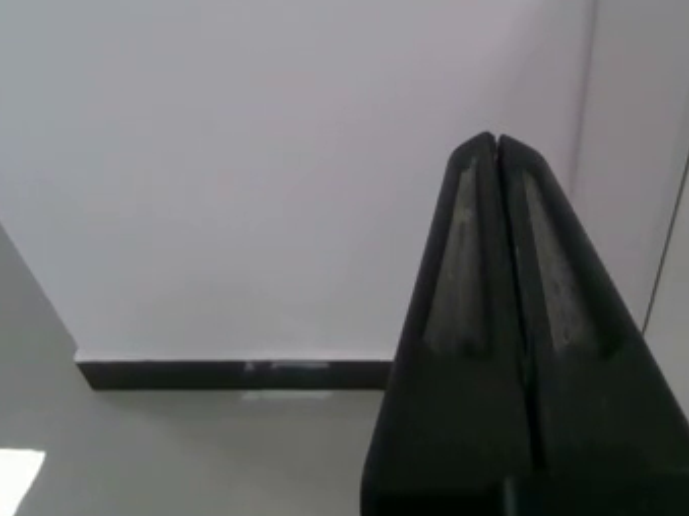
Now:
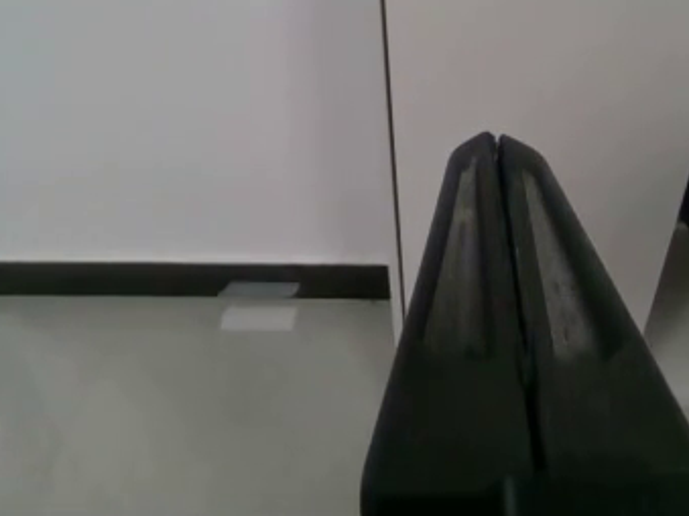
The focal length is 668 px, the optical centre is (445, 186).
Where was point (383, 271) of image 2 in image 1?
hidden
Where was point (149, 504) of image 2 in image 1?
out of view
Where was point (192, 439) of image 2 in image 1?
out of view
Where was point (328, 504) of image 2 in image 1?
out of view
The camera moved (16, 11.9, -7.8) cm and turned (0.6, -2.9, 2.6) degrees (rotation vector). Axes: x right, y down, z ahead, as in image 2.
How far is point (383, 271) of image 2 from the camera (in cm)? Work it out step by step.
Same point in image 1: hidden, so can't triangulate
Depth ≈ 88.4 cm
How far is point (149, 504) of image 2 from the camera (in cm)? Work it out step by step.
Same point in image 1: out of view, so can't triangulate
Depth ≈ 69.7 cm
